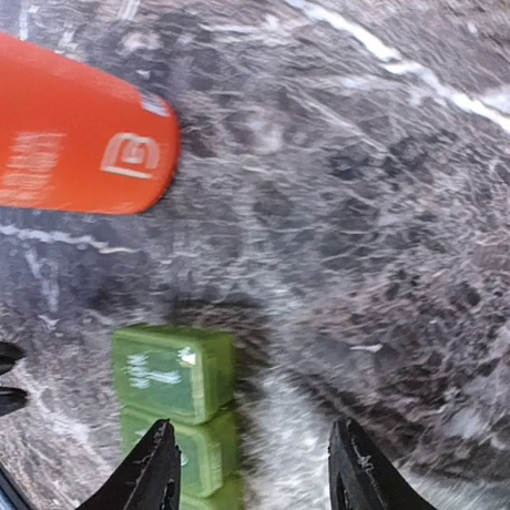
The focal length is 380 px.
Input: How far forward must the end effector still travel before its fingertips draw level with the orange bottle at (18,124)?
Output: around 2.4 centimeters
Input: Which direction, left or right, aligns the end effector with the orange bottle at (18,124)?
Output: left
